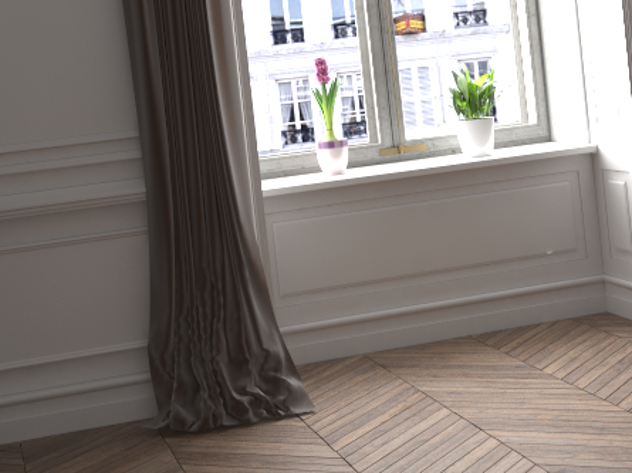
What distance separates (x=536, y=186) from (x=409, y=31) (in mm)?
3271

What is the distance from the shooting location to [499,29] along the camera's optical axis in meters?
8.21

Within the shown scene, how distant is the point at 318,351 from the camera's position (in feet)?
16.1

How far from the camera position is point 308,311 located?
4898 mm

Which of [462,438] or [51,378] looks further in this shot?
[51,378]

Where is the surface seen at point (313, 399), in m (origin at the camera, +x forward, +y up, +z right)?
(4.39, -0.55, -0.01)

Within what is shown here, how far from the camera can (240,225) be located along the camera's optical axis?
4.33 metres

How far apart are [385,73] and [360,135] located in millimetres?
2990

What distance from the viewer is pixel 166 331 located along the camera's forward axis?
4.25 meters

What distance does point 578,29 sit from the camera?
509 centimetres

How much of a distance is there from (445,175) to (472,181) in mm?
118

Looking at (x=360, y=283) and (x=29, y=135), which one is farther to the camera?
(x=360, y=283)

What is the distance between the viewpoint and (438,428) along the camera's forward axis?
3932mm

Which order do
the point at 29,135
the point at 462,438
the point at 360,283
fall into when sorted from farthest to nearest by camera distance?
the point at 360,283 > the point at 29,135 > the point at 462,438

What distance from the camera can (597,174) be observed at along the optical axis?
16.9 feet

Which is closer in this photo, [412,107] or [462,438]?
[462,438]

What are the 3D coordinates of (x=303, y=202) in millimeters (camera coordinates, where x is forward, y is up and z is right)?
(4846, 134, -49)

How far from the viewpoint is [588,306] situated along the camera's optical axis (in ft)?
17.1

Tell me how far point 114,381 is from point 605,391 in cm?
162

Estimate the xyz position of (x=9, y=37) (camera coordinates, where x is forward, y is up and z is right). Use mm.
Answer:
(4135, 664, -1027)

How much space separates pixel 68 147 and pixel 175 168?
0.37m

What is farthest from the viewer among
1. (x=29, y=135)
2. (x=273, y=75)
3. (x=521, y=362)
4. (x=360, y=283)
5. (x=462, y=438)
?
(x=273, y=75)

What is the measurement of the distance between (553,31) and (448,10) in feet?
9.71
